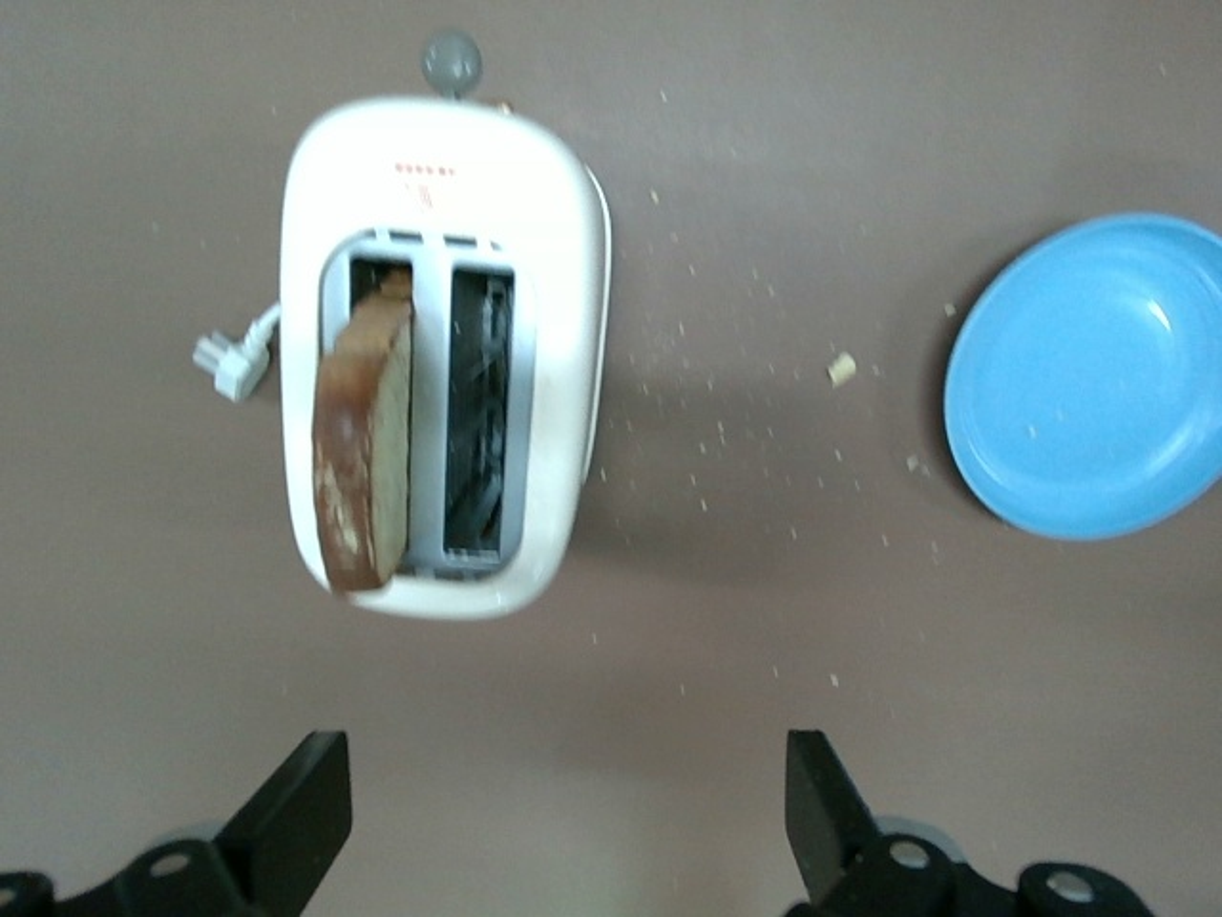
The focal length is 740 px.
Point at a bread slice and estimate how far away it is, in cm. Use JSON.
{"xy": [363, 392], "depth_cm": 24.6}
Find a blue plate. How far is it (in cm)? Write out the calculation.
Location: (1083, 377)
Edge pixels: (1083, 224), (1083, 537)
Size in pixels = 537 - 224 = 313 px
True size ≈ 19.9 cm
Distance from the camera = focal length × true size / size in pixels = 740 × 19.9 / 313 = 47.0 cm
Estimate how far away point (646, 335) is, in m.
0.465
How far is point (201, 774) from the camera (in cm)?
56.5
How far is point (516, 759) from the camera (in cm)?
55.9
